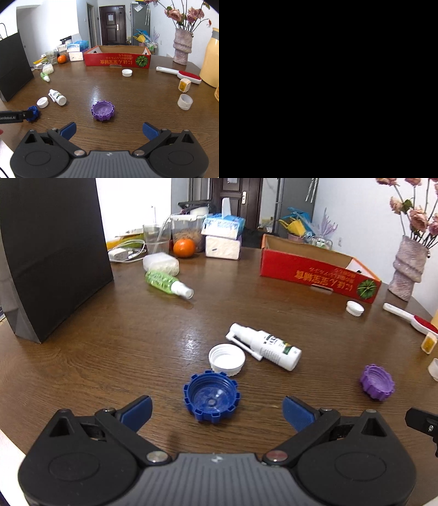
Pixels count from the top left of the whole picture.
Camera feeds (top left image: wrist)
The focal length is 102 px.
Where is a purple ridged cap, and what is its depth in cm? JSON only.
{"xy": [102, 110], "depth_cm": 24.4}
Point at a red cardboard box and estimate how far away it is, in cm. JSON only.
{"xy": [117, 58], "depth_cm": 44.7}
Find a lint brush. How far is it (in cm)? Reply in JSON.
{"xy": [180, 73], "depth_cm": 35.6}
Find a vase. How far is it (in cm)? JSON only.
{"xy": [182, 53], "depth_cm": 47.9}
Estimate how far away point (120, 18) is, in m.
3.483
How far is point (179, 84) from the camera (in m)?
0.299
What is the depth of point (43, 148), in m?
0.051
